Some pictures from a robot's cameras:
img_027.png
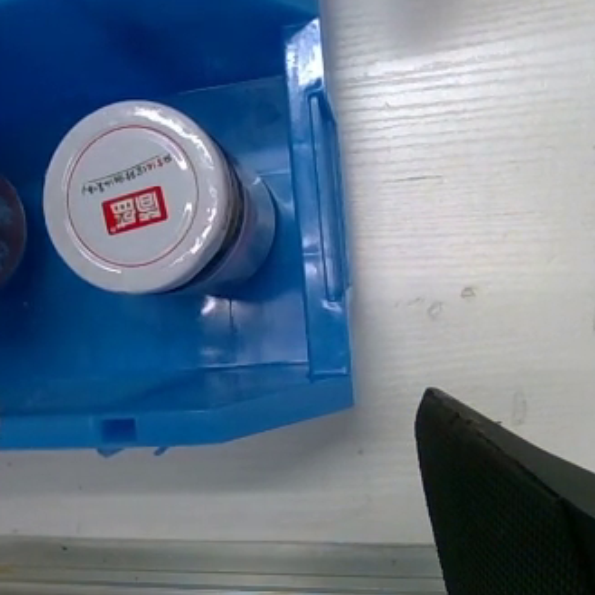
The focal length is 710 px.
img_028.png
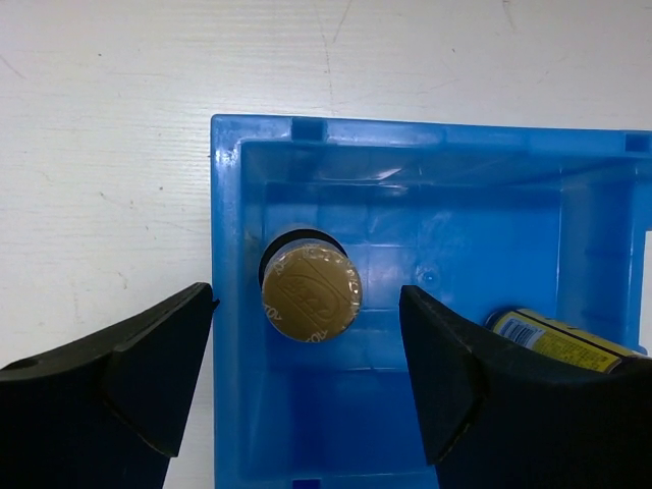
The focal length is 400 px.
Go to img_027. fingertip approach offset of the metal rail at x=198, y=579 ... 3.6 cm.
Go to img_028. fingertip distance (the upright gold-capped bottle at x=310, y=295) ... 2.3 cm.
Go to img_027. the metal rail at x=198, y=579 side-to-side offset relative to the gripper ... Left by 1.1 cm.
